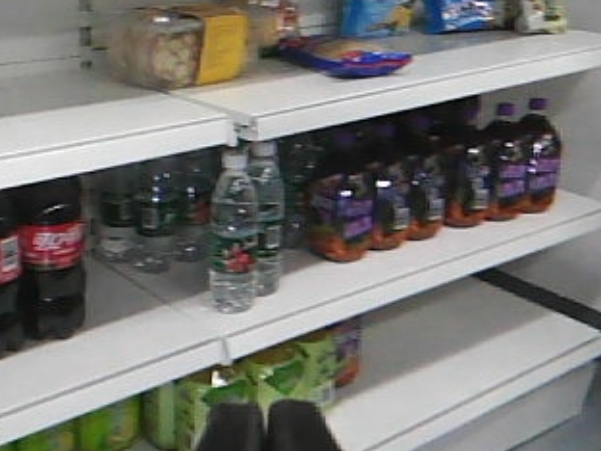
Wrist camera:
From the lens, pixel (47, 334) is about 1186 millimetres away.
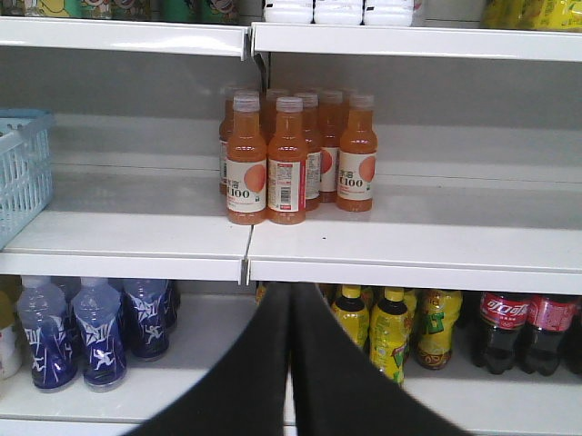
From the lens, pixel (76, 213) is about 730 millimetres away.
